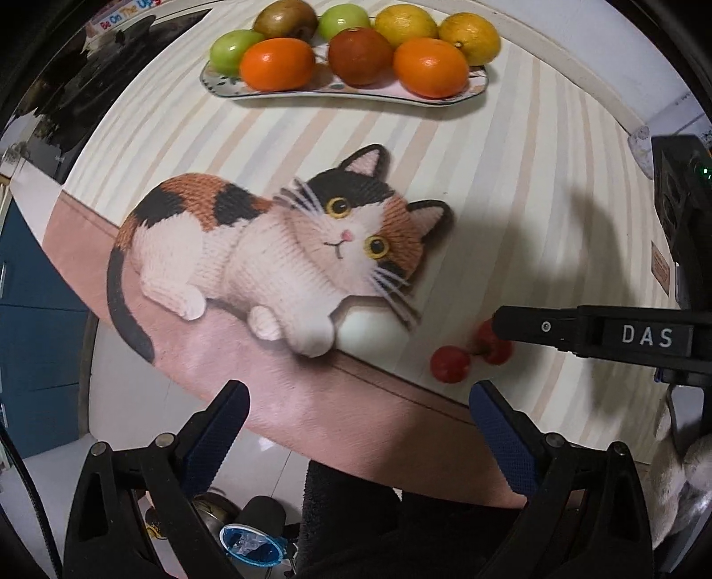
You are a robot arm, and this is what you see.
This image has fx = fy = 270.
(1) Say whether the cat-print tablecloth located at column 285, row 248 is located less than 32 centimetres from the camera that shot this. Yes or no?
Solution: yes
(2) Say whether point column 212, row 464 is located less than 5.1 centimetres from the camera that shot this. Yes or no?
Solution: no
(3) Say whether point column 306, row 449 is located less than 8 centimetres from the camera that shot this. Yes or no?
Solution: no
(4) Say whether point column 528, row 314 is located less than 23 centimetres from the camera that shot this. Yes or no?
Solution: yes
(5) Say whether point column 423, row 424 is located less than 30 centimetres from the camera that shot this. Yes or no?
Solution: yes
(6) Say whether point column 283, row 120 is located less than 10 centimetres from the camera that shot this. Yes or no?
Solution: no
